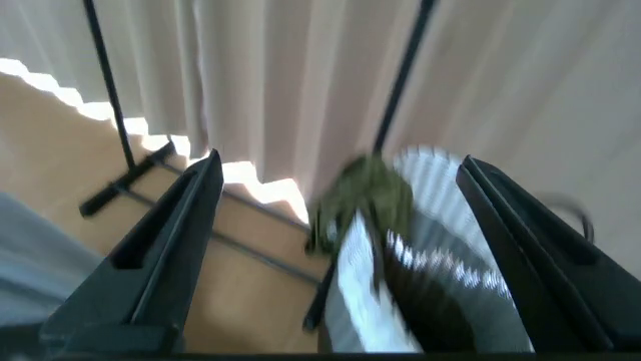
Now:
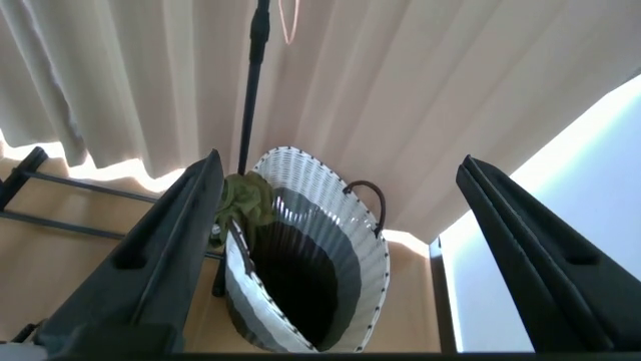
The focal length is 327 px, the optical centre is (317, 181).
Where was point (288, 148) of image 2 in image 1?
[431, 155]
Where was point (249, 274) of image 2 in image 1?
[377, 292]
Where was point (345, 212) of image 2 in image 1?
hidden
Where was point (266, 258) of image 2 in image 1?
hidden
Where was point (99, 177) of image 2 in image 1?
hidden
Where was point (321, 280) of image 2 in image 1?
[447, 349]
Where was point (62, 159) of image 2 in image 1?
[186, 155]
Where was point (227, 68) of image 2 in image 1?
[372, 55]
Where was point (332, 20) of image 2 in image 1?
out of view
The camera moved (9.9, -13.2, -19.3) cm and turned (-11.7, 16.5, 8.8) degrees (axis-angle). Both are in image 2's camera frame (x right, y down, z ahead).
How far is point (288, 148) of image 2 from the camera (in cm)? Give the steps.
Match in image 1: (431, 155)
Lens distortion: small
With the camera's turn undone = (431, 155) rotated by (11.7, -16.5, -8.8) degrees = (325, 79)
Disparity in y = 79 − 148 = -69 px
Pixels from centre = 79 − 181 = -102 px
Depth = (focal length × move down − pixels from centre × move ahead) ÷ disparity = (327 × (-13.2) − (-102) × (-19.3)) ÷ (-69) = (-4316.4 − 1968.6) ÷ (-69) = -6285 ÷ (-69) = 91.1 cm
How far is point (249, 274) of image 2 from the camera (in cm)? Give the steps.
Match in image 1: (377, 292)
Lens distortion: small
With the camera's turn undone = (377, 292) rotated by (11.7, -16.5, -8.8) degrees = (292, 217)
Disparity in y = 217 − 274 = -57 px
Pixels from centre = 217 − 181 = 36 px
Depth = (focal length × move down − pixels from centre × move ahead) ÷ disparity = (327 × (-13.2) − 36 × (-19.3)) ÷ (-57) = (-4316.4 − (-694.8)) ÷ (-57) = -3621.6 ÷ (-57) = 63.5 cm
